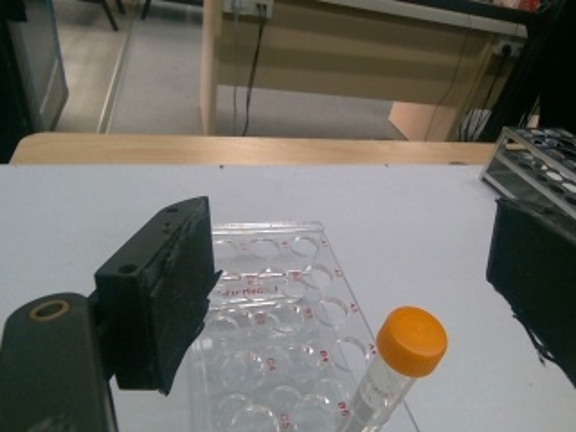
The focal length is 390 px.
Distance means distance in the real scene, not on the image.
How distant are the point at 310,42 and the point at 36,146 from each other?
1.226 metres

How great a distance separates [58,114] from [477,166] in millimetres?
1662

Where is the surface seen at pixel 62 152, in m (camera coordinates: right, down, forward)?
(-0.236, -0.067, 0.423)

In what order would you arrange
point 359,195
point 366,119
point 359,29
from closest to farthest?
point 359,195 < point 359,29 < point 366,119

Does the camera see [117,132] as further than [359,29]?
Yes

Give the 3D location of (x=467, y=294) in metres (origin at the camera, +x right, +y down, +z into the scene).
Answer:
(0.150, 0.065, 0.317)

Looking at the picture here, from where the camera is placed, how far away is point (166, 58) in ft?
8.623

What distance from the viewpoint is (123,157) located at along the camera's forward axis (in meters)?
0.433

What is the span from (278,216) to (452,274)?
16.3 cm

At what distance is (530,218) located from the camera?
8.3 centimetres

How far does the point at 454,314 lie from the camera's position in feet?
0.978

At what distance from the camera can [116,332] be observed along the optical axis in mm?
68

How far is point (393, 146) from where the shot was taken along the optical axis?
1.847 ft

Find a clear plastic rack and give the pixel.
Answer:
[279,261]

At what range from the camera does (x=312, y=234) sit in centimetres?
23.7

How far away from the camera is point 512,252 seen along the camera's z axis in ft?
0.291

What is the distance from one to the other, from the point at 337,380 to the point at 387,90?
163.4 centimetres

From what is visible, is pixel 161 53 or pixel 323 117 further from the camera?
pixel 161 53
